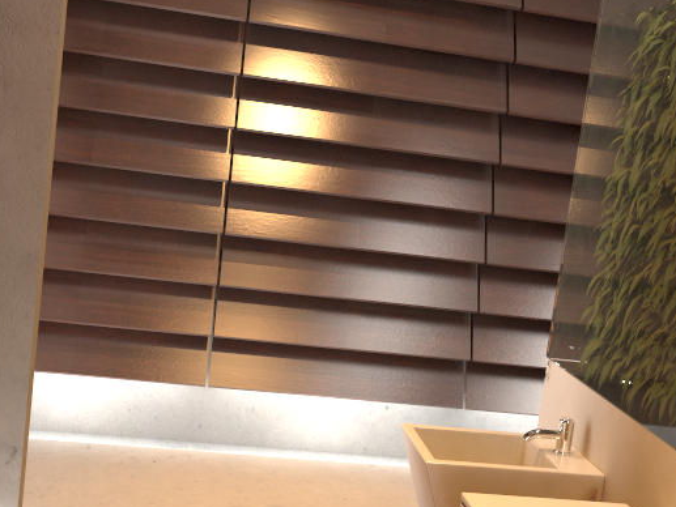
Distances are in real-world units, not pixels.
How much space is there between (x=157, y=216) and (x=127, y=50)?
584 mm

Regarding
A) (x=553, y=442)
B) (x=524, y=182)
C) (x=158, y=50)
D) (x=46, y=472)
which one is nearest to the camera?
(x=553, y=442)

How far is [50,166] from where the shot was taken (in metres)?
2.93

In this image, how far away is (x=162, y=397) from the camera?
4.46 m

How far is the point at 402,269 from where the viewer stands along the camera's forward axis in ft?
14.4

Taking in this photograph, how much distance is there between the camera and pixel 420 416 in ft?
15.1

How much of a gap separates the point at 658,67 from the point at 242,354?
2084mm

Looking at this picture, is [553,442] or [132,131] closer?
[553,442]

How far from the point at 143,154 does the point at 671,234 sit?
215cm

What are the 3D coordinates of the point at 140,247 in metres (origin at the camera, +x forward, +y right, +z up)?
(4.25, -0.71, 0.02)

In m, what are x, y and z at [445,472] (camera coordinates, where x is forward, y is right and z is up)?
(2.80, 0.26, -0.54)

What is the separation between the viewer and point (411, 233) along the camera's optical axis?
4.35 m

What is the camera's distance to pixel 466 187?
14.3ft

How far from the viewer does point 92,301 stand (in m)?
4.24

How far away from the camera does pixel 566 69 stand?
14.1 ft

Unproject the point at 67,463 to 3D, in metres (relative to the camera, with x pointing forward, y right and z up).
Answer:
(3.84, -0.88, -0.69)

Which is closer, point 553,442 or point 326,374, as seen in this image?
point 553,442

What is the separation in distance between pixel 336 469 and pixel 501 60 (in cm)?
161

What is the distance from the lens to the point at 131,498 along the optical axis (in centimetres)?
357

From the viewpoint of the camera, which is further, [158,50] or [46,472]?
[158,50]

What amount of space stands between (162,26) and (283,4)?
0.43 meters

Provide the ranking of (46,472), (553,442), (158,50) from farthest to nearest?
(158,50) → (46,472) → (553,442)

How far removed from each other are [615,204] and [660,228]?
0.32 m
